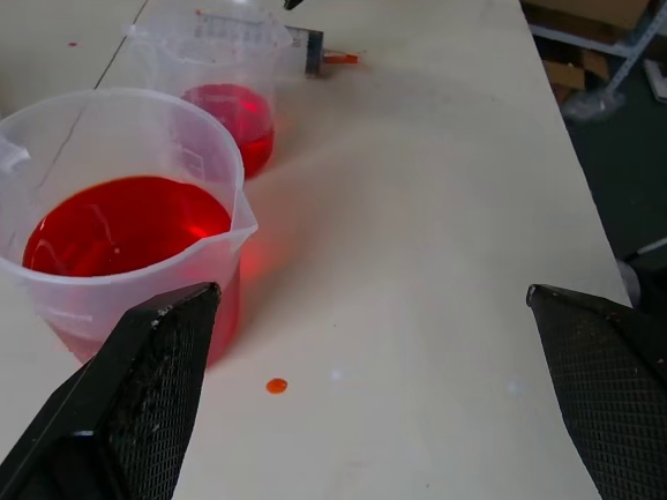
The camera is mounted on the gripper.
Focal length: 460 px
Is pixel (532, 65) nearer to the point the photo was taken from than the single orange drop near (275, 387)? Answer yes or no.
no

